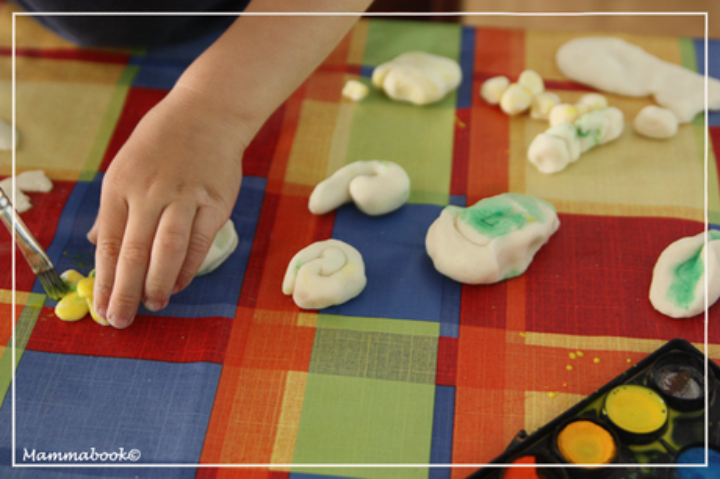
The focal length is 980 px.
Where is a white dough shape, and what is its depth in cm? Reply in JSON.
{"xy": [490, 238], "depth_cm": 46.5}
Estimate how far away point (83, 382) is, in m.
0.448
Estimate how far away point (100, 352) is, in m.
0.457
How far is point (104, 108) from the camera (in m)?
0.568
